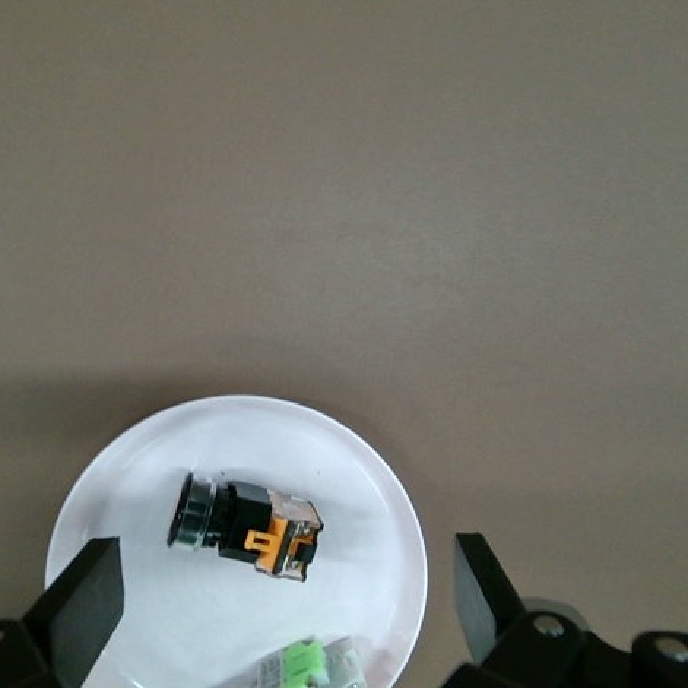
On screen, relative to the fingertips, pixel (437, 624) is lower.
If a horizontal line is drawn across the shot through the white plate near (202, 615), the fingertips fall above it.
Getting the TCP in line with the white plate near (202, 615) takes 5.1 centimeters left and 9.7 centimeters down.
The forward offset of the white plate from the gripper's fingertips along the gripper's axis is 11.7 centimeters.
